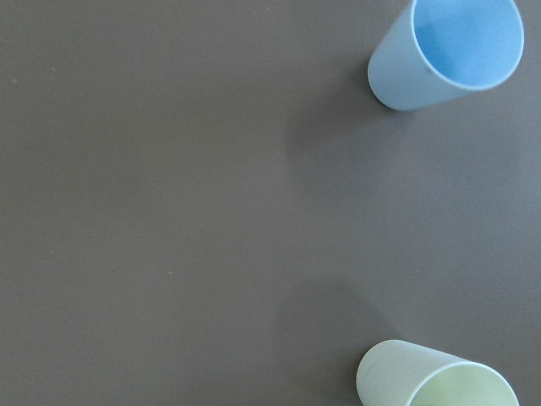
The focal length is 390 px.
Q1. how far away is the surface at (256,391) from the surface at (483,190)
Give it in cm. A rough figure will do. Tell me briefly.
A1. Looks like 24 cm.

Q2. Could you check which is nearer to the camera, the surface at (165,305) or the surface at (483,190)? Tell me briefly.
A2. The nearer one is the surface at (165,305).

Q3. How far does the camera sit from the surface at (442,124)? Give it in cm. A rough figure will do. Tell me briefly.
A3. 32 cm or so.

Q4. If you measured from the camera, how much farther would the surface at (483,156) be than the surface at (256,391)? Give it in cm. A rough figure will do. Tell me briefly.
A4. The gap is 5 cm.

